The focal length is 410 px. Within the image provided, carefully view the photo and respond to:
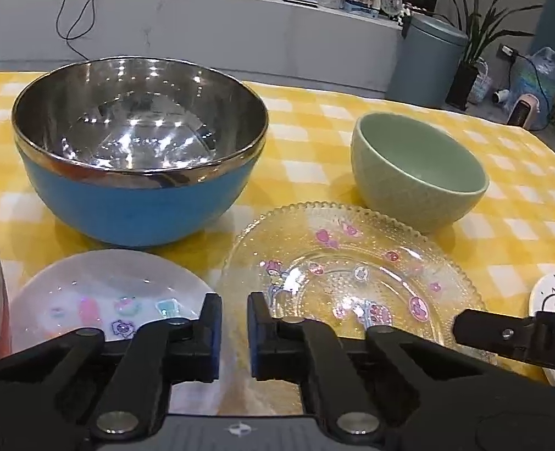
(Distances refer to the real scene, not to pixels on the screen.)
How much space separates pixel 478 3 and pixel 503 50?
0.42 m

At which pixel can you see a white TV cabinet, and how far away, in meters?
(155, 15), 1.297 meters

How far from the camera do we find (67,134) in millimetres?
194

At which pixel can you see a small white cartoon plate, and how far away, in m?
(105, 289), 0.175 m

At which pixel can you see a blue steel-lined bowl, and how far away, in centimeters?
(138, 190), 15.6 centimeters

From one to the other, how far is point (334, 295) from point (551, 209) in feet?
1.02

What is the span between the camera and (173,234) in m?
0.19

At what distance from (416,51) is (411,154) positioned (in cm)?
136.4

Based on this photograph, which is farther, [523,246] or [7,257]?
[523,246]

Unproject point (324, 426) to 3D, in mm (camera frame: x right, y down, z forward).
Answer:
(9, 34, 63)

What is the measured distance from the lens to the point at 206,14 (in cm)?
134.0

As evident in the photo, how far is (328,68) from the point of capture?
5.167ft

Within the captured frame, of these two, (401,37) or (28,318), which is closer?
(28,318)

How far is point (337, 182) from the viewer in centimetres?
30.1

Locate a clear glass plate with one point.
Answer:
(347, 273)

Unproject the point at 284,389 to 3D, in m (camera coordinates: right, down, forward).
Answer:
(0.004, 0.067, 0.157)

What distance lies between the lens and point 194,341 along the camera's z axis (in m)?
0.10

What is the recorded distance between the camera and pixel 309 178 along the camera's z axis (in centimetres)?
29.8

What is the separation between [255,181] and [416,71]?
1438mm

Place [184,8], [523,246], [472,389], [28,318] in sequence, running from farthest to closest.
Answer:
1. [184,8]
2. [523,246]
3. [28,318]
4. [472,389]

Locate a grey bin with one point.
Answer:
(424, 64)

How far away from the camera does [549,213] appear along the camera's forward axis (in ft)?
1.17
